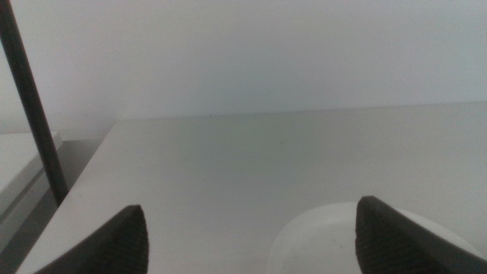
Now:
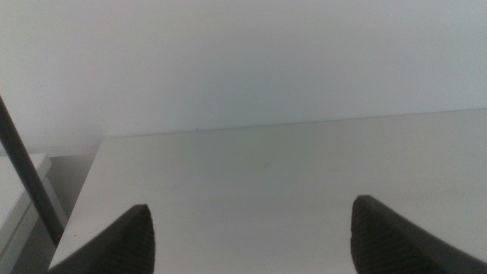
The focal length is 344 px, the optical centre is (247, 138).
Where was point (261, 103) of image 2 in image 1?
[276, 88]
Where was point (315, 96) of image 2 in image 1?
[331, 83]
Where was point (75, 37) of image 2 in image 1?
[97, 13]
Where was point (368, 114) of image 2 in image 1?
[386, 105]
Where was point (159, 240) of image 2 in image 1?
[166, 200]
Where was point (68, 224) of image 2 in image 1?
[74, 187]
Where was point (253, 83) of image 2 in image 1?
[268, 67]
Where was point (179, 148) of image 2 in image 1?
[192, 129]
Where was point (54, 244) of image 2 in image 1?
[57, 205]
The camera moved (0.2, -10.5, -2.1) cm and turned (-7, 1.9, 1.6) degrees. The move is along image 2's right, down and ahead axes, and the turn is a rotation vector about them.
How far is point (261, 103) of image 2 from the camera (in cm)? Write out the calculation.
Match in image 1: (276, 88)
Lens distortion: small
Corrected for the turn = (276, 88) rotated by (7, -1.9, -1.6) degrees = (263, 44)
Disparity in y = 44 - 103 = -59 px
Pixels from centre = 44 - 138 = -94 px
Depth = (focal length * move down - pixels from centre * move ahead) / disparity = (344 * (-10.5) - (-94) * (-2.1)) / (-59) = (-3612 - 197.4) / (-59) = -3809.4 / (-59) = 64.6 cm
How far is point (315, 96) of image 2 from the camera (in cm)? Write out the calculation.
Match in image 1: (331, 83)
Lens distortion: small
Corrected for the turn = (331, 83) rotated by (7, -1.9, -1.6) degrees = (319, 37)
Disparity in y = 37 - 96 = -59 px
Pixels from centre = 37 - 138 = -101 px
Depth = (focal length * move down - pixels from centre * move ahead) / disparity = (344 * (-10.5) - (-101) * (-2.1)) / (-59) = (-3612 - 212.1) / (-59) = -3824.1 / (-59) = 64.8 cm
